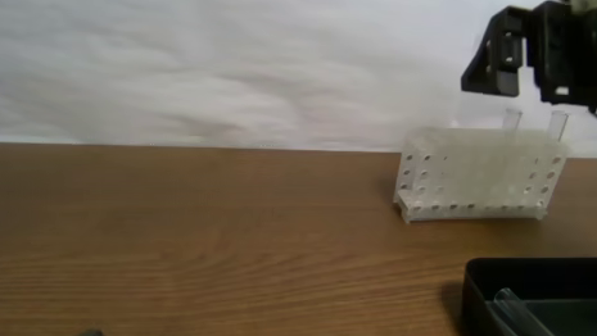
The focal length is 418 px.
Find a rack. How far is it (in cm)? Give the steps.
Position in the image: (480, 175)
Edges: (479, 130), (482, 216)
Size in the image = √((482 - 479)² + (216 - 130)²) = 86 px
Physical size ≈ 10.2 cm
Distance from the camera = focal length × physical size / size in the image = 418 × 10.2 / 86 = 49.6 cm
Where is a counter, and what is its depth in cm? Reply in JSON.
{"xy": [164, 267], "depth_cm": 38.5}
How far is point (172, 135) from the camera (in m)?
0.612
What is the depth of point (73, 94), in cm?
57.3
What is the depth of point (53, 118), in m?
0.590
